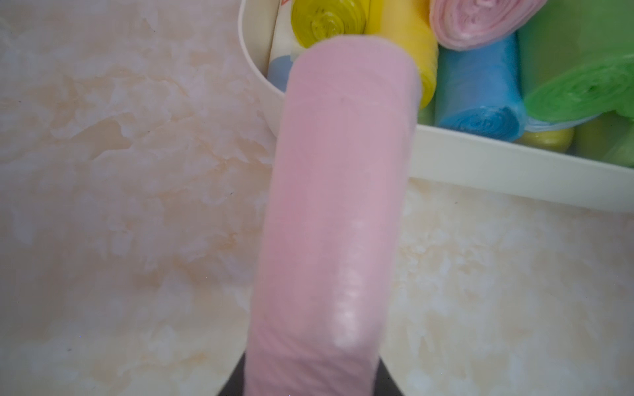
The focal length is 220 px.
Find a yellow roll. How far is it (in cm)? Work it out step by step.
Position in the image: (322, 19)
Edge pixels: (291, 23), (366, 23)
Span in pixels = 366 - 291 = 75 px
Real span: about 4.3 cm
Depth = focal length * real span / span in pixels = 220 * 4.3 / 75 = 12.6 cm
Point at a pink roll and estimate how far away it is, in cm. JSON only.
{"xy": [353, 91], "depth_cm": 6.8}
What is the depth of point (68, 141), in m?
0.168
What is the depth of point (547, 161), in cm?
12.1
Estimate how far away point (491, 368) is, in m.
0.164
